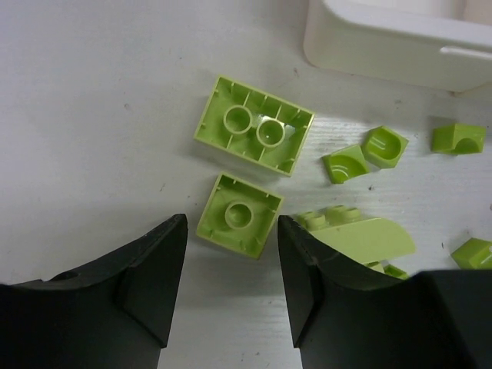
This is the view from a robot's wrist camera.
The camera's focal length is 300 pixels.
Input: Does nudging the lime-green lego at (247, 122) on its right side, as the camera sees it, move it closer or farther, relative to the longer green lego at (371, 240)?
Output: farther
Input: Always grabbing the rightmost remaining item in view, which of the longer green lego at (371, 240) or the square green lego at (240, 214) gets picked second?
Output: the square green lego
